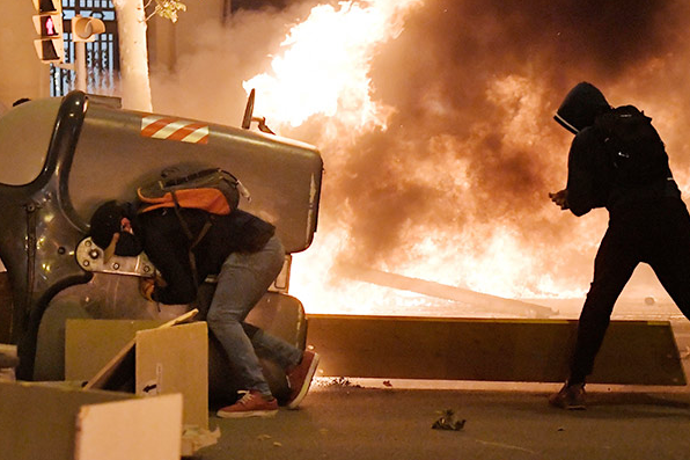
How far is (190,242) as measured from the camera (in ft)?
20.9

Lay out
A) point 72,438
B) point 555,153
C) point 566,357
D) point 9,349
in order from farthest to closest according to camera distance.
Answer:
point 555,153 > point 566,357 > point 9,349 > point 72,438

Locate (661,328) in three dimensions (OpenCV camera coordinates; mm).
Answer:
(1825, 567, 7548)

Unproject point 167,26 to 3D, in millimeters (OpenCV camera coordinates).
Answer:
(-2702, -3098, 19733)

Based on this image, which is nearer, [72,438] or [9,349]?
[72,438]

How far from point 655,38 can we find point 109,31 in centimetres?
940

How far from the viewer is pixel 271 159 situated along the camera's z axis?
6780 millimetres

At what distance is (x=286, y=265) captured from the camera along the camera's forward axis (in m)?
6.99

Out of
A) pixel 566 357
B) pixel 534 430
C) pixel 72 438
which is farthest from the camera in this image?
pixel 566 357

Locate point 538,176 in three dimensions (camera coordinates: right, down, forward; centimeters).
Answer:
(233, -64, 1569)

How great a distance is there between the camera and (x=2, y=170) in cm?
635

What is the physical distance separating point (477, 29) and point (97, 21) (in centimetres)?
532

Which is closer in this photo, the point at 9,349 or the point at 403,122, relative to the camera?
the point at 9,349

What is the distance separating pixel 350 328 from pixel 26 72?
13.3 meters

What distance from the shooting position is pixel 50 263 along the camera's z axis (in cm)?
629

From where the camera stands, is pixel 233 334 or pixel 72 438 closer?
pixel 72 438

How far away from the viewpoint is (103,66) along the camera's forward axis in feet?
68.7

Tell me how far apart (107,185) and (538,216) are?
10.0 metres

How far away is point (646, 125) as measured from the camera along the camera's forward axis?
7.00m

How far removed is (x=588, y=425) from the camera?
21.3ft

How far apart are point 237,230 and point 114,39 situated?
15.3 m

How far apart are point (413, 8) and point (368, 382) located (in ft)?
28.4

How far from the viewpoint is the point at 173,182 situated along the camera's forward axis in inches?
249
